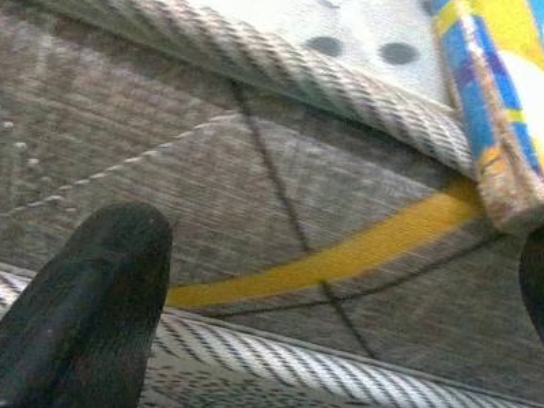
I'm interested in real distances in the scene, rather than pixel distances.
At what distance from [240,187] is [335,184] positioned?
18 millimetres

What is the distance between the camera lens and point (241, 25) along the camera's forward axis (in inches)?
3.61

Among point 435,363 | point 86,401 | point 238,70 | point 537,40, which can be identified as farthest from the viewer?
point 435,363

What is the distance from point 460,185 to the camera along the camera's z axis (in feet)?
0.343

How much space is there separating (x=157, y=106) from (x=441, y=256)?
0.063 metres

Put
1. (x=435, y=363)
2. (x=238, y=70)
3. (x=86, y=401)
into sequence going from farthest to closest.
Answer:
1. (x=435, y=363)
2. (x=238, y=70)
3. (x=86, y=401)

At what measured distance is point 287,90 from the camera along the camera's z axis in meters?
0.097

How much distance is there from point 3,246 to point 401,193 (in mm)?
86

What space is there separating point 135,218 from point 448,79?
6.7 centimetres

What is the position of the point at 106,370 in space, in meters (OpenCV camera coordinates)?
(-0.021, 0.021, 0.072)

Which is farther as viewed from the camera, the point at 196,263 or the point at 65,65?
the point at 196,263

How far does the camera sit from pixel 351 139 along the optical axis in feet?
0.338

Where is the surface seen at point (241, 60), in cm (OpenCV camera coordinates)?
(-0.5, -2.4, 9.2)

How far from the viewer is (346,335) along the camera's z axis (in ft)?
0.433

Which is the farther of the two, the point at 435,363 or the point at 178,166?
the point at 435,363

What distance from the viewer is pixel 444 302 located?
4.75 inches

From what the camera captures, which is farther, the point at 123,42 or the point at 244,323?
the point at 244,323

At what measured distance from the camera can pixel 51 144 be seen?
10.6cm

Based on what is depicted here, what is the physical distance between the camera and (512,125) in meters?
0.097

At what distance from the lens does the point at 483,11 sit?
0.115 metres

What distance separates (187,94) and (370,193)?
39mm

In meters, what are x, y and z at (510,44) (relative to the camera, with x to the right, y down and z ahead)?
(0.050, -0.033, 0.112)
